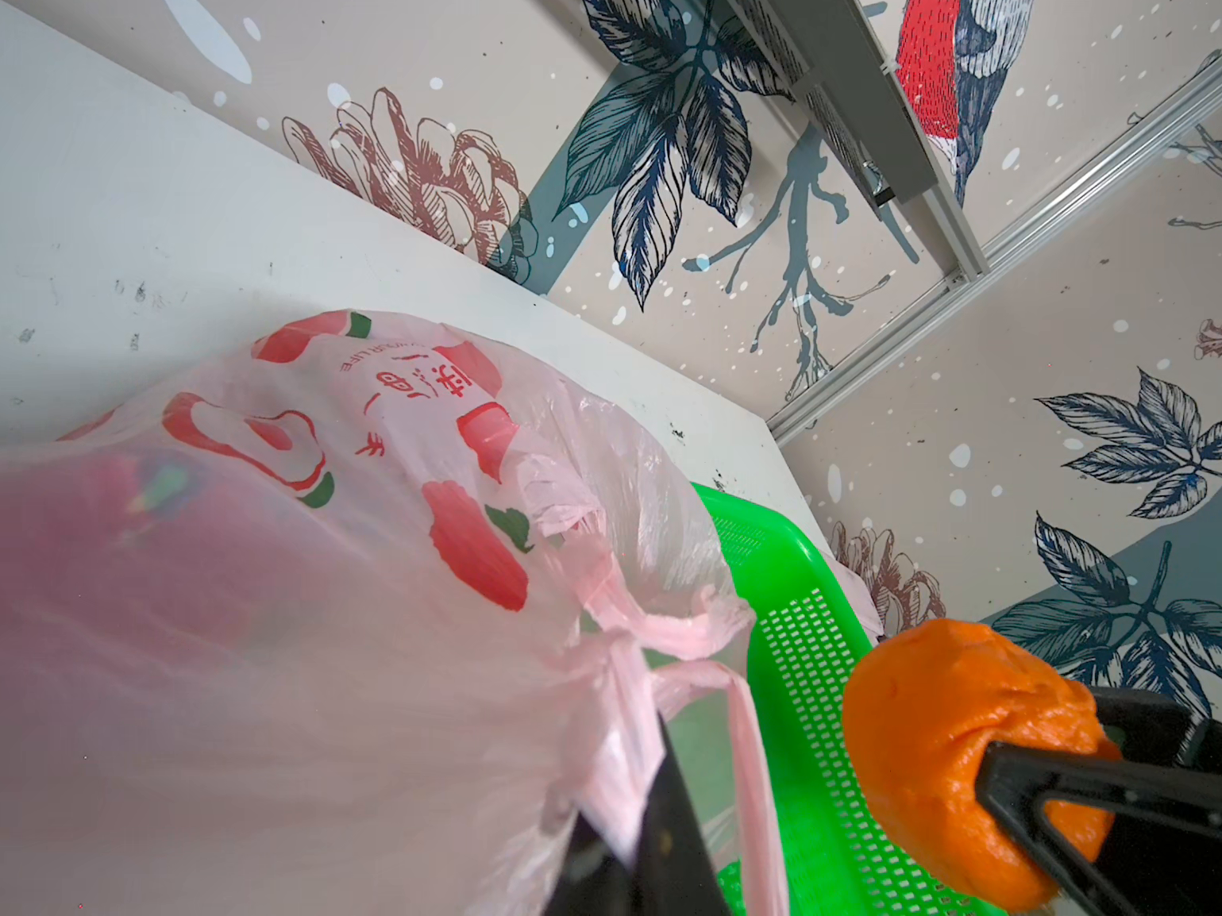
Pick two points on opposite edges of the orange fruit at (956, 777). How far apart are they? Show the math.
True size ≈ 6.8 cm
Edge pixels: (909, 854), (1033, 656)
Apparent size = √((1033 − 909)² + (854 − 656)²) = 234 px
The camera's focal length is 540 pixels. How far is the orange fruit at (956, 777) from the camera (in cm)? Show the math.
Distance from the camera = focal length × true size ÷ apparent size = 540 × 6.8 ÷ 234 = 15.7 cm
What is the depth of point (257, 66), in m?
0.440
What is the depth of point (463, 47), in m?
0.477
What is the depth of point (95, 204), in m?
0.323
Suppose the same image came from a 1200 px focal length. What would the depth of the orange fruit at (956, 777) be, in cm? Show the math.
Distance from the camera = focal length × true size ÷ apparent size = 1200 × 6.8 ÷ 234 = 34.9 cm
